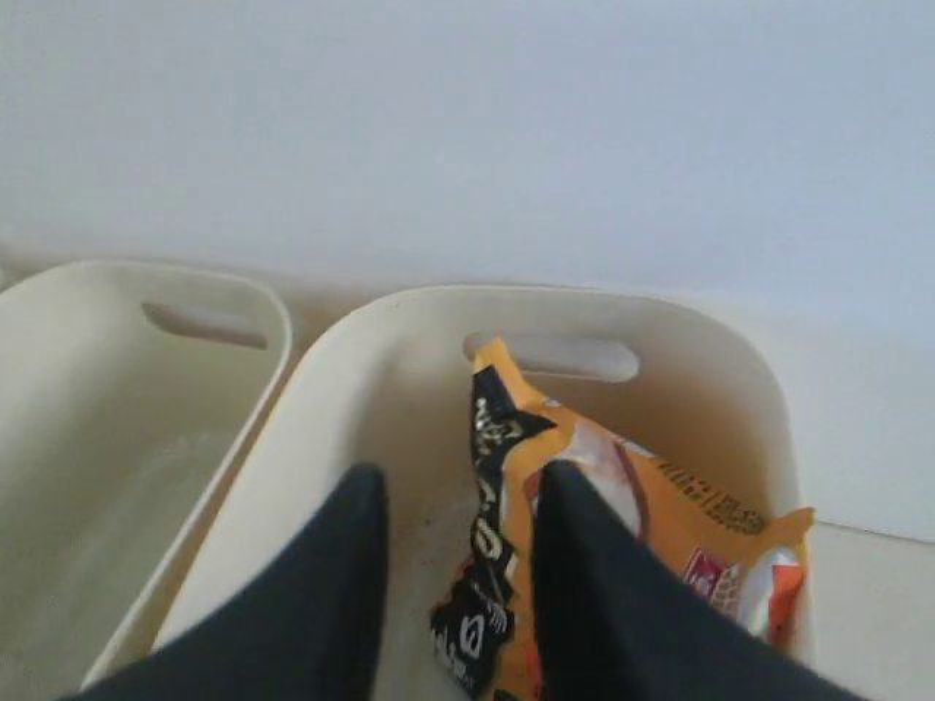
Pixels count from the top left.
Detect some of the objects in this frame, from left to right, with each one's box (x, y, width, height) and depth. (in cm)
1. beige plastic bin: [0, 263, 294, 438], 42.0 cm
2. beige plastic bin: [159, 288, 640, 413], 33.0 cm
3. orange snack bag: [431, 340, 381, 361], 20.2 cm

